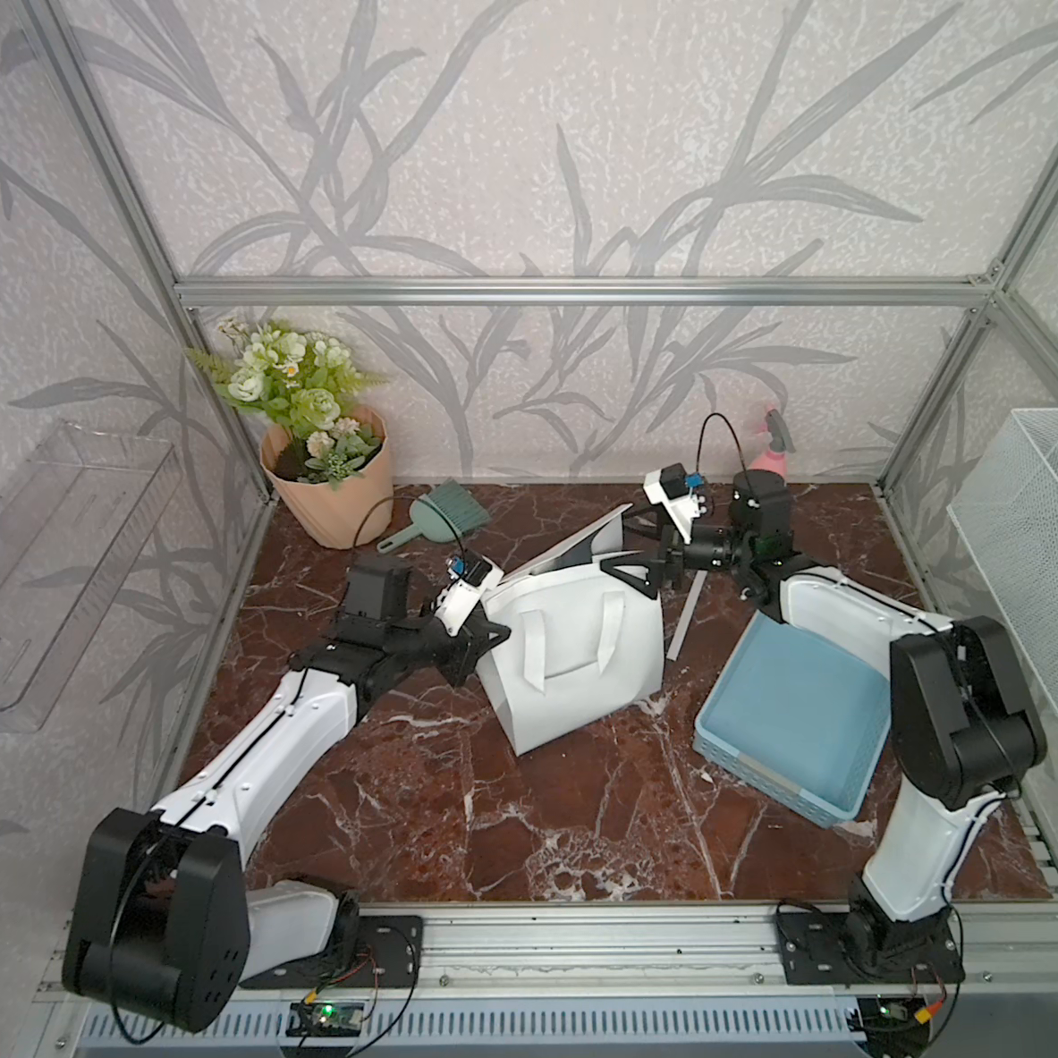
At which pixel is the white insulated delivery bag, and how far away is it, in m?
(581, 644), 0.847 m
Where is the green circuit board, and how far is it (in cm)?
(306, 1019), 71.4 cm
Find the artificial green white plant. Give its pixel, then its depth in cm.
(325, 443), 101.2 cm
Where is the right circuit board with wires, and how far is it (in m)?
(901, 1023), 0.726 m
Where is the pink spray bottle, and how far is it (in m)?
(774, 461), 1.088 m
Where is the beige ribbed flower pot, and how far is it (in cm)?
(342, 513), 105.3 cm
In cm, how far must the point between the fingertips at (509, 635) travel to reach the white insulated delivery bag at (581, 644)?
9.6
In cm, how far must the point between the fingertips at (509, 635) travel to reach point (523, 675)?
5.3
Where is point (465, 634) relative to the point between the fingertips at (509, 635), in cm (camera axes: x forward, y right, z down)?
-8.5, -4.4, -1.4
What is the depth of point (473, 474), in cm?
127.2
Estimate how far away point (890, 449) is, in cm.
122.5
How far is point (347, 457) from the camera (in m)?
1.003
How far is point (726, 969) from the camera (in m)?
0.742
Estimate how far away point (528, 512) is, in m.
1.191
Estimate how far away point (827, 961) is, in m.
0.740
